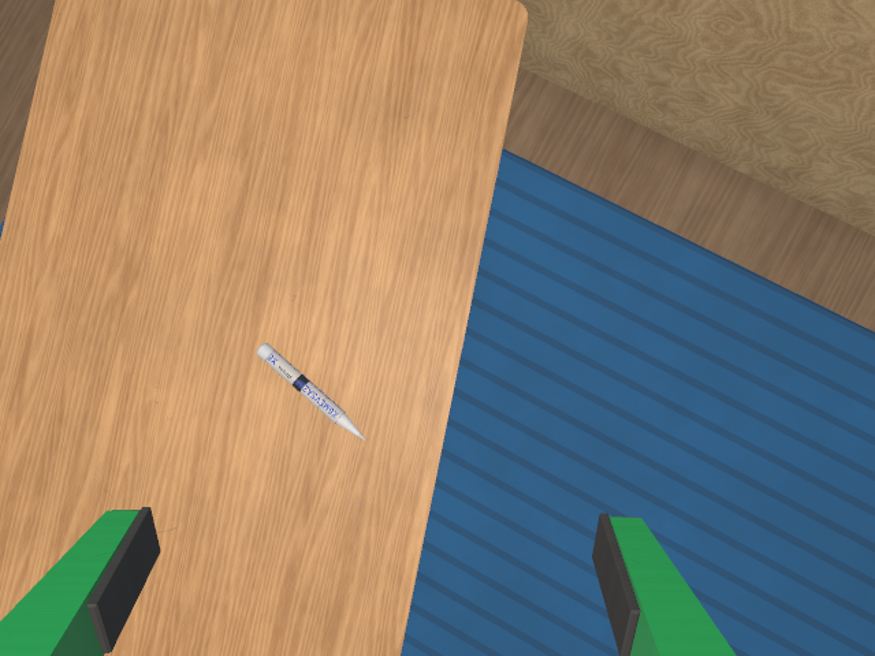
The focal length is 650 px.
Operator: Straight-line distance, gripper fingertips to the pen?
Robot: Something like 271 millimeters.
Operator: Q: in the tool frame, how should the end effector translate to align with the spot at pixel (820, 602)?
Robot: Move 235 millimeters right and 211 millimeters down.
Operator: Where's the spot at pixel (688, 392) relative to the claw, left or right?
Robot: Hmm, right.
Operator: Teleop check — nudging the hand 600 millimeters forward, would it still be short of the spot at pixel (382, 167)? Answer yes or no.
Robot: no
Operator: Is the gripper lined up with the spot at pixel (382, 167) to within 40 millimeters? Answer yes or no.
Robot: yes
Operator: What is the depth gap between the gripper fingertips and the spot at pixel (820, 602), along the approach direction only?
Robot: Close to 158 millimeters.
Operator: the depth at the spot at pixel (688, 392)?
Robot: Looks like 390 millimeters.
